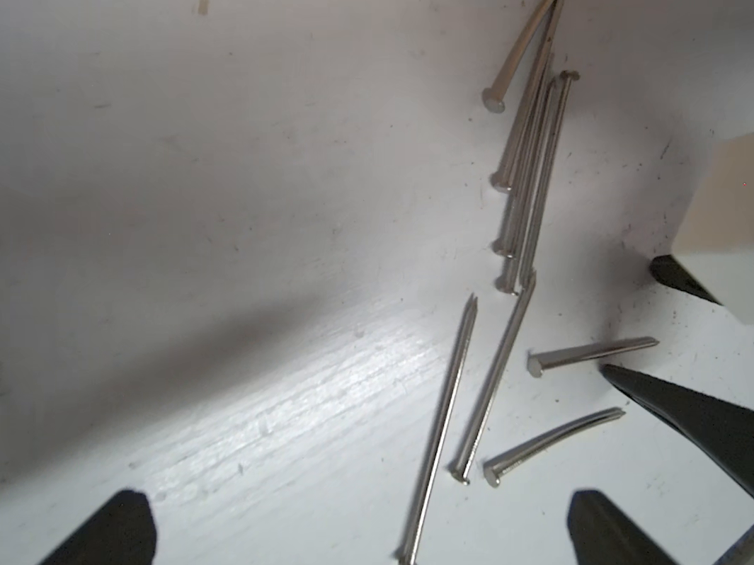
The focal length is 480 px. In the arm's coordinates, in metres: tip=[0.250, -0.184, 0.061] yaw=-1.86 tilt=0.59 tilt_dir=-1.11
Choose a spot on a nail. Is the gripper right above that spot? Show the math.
Nail: pixel (407, 553)
Going straight down, the gripper lands at: (290, 411)
Gap right in the picture ≈ 0.040 m
Gap up in the picture ≈ -0.054 m
Picture right, in the arm's axes = (cos(yaw), sin(yaw)) = (cos(-1.86), sin(-1.86)) = (-0.285, -0.958)
Picture up, in the arm's axes = (-sin(yaw), cos(yaw)) = (0.958, -0.285)
Move = gap right × picture right + gap up × picture up = 0.040 × (-0.285, -0.958) + (-0.054) × (0.958, -0.285) = (-0.063, -0.023) m
Target = tip + move = (0.250, -0.184) + (-0.063, -0.023) = (0.187, -0.207) m
Length of the move = √((-0.063)² + (-0.023)²) = 0.067 m
Lined up (within 0.02 m)? 0.067 ≥ 0.02, so no
